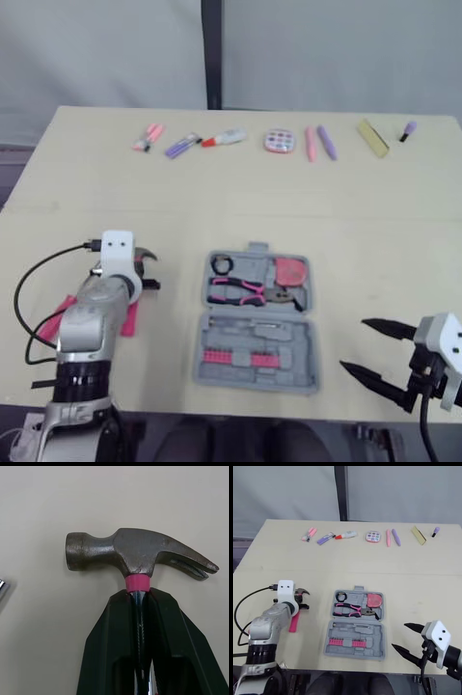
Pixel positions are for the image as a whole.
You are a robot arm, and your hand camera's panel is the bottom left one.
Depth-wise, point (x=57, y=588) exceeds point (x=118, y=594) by 2.3 cm.
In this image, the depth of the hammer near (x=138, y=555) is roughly 9.5 cm.
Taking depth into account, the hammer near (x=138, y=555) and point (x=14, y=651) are 7.9 cm apart.
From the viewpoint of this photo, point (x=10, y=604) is 11.3 cm away.
